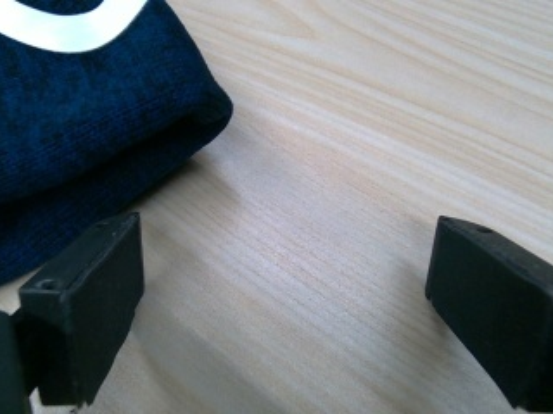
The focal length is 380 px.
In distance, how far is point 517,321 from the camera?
0.070 m

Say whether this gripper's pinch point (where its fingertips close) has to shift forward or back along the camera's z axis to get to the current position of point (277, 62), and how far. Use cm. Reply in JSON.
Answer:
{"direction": "forward", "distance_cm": 3.5}

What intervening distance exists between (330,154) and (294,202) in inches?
0.90

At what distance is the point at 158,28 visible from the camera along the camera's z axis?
12.1 centimetres

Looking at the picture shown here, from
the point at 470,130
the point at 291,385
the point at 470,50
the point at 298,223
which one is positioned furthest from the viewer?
the point at 470,50

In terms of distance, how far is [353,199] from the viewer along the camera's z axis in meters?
0.121

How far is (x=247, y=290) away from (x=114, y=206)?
47mm

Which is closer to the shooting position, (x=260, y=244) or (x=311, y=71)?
(x=260, y=244)

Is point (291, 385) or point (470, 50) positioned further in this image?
point (470, 50)

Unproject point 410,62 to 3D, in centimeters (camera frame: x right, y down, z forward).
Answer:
(5.2, -5.7, 15.2)

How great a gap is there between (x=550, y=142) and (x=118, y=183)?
0.146 m

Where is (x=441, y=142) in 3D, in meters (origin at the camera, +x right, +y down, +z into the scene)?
(0.056, -0.022, 0.134)

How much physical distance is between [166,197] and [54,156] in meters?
0.034

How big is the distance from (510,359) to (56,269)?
0.082 meters

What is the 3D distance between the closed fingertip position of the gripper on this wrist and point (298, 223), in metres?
0.008

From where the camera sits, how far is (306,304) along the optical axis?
0.104m

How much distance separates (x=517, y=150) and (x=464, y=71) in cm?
3.9

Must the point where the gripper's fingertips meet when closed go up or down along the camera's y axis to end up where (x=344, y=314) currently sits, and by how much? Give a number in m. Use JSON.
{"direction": "down", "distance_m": 0.021}

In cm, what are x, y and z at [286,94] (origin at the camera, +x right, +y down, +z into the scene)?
(0.3, -4.2, 14.0)

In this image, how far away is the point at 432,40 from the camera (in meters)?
0.159

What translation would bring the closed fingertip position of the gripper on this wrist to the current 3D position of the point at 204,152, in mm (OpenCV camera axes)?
(-25, -27, 14)

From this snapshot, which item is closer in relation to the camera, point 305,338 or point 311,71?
point 305,338

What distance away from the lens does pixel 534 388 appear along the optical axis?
6.8cm

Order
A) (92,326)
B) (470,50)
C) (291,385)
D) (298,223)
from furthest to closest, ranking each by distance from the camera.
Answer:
(470,50) > (298,223) > (291,385) > (92,326)

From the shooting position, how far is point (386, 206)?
120 mm

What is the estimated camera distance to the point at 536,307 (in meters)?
0.066

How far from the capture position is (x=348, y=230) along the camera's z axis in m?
0.115
